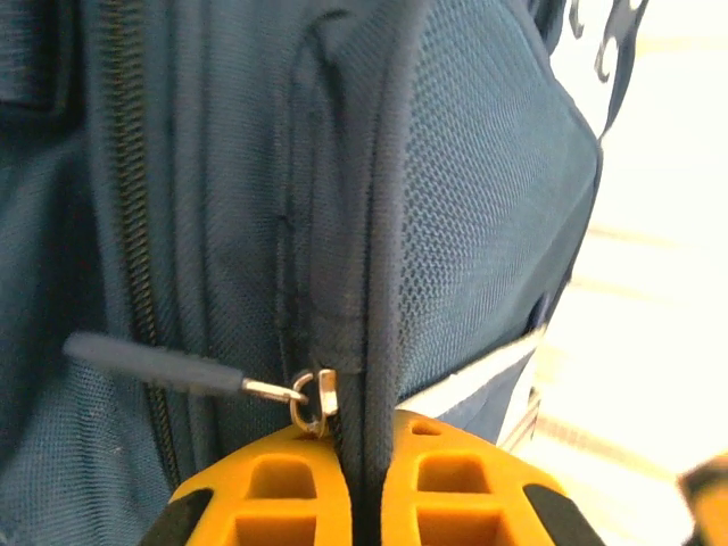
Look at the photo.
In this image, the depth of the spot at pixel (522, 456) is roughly 666mm.
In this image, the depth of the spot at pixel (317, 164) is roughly 73mm.
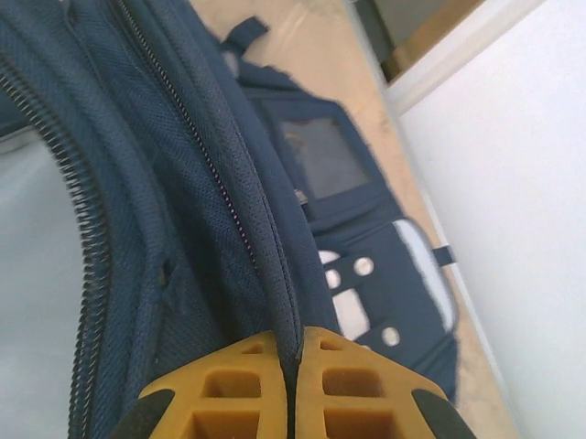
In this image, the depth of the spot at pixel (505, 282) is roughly 499mm.
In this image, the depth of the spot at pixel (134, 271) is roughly 85mm.
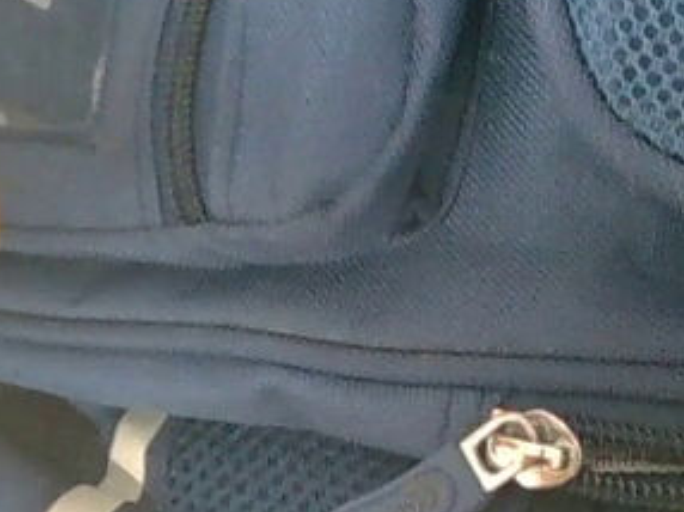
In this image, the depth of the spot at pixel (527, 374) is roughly 117mm.
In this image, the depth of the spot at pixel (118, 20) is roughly 149mm.
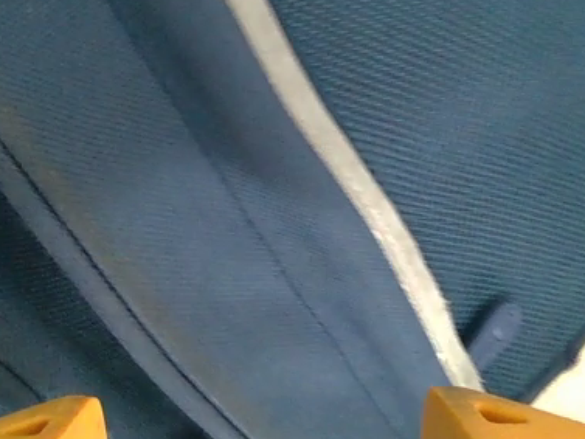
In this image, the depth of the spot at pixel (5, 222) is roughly 101mm.
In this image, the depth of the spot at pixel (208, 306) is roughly 121mm.
